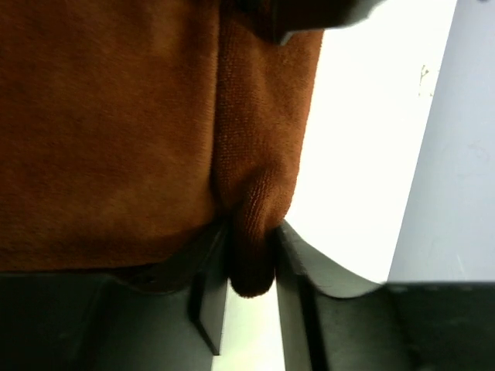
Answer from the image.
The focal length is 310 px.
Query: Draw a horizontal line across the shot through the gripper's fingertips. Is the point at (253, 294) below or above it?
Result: below
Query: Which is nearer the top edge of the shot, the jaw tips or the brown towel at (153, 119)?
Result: the brown towel at (153, 119)
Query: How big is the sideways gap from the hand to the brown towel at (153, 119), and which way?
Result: left by 37mm
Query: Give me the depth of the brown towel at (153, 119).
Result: ~117mm
